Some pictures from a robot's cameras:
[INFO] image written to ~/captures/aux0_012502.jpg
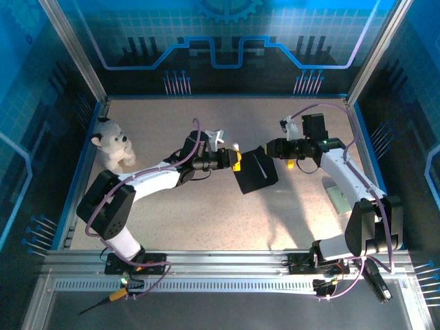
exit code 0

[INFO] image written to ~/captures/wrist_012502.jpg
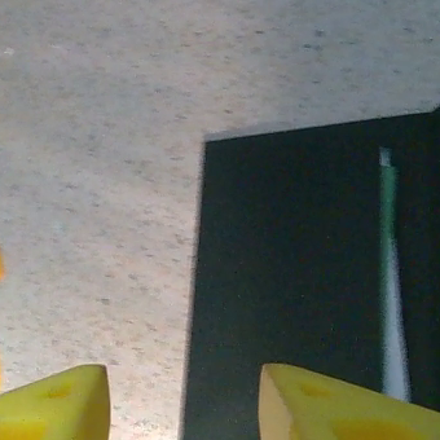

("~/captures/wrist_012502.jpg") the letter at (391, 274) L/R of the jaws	right
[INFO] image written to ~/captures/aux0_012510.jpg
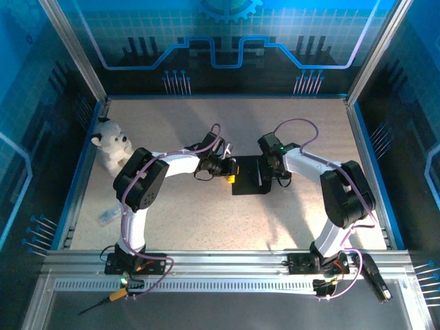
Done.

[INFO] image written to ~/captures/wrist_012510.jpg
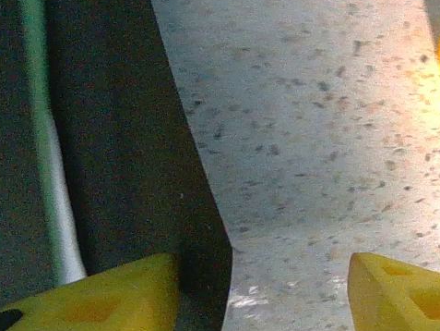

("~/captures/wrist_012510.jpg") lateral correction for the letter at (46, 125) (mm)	left 60
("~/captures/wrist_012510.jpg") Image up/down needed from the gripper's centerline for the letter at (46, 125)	up
